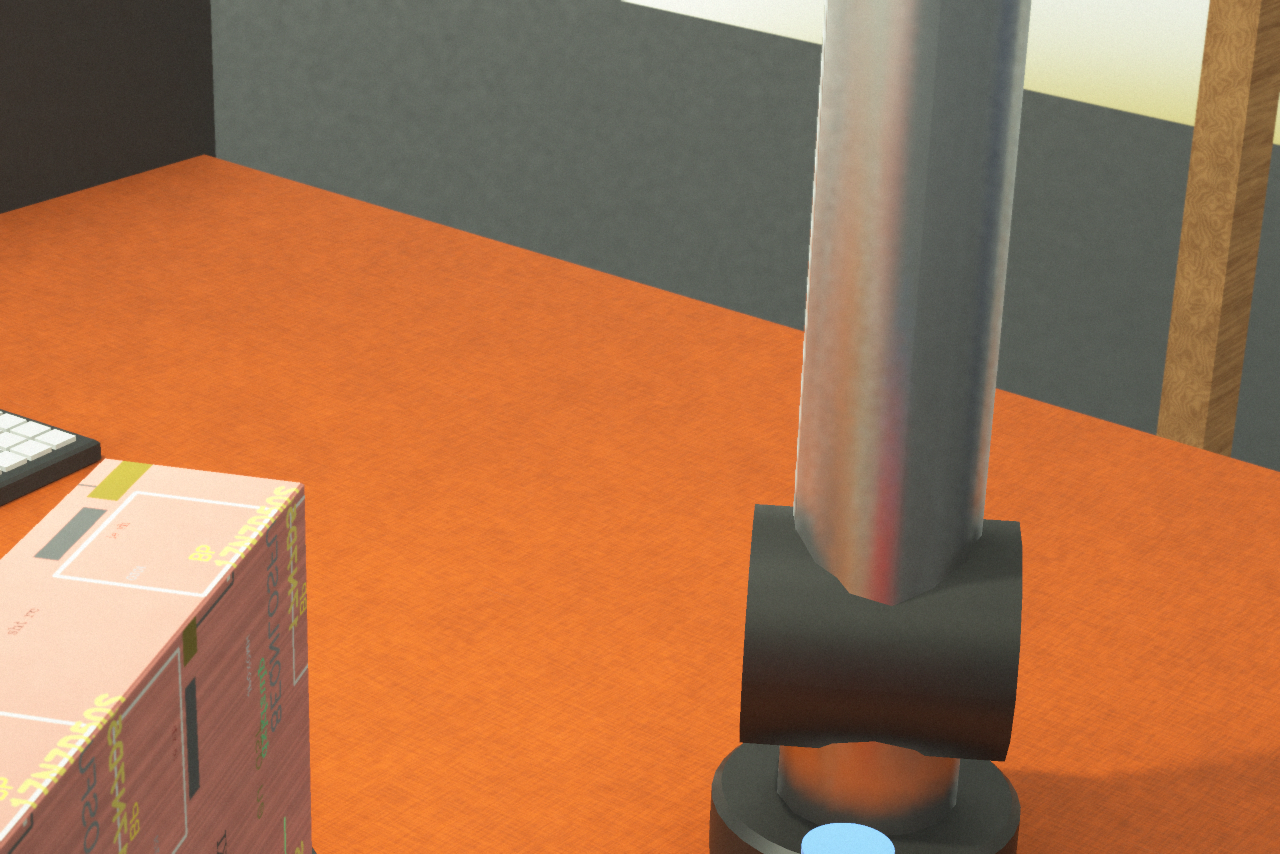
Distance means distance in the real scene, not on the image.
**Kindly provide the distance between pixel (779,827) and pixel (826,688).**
0.08m

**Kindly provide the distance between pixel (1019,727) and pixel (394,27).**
5.04m

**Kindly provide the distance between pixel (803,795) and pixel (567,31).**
5.15m

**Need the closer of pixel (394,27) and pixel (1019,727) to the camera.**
Pixel (1019,727)

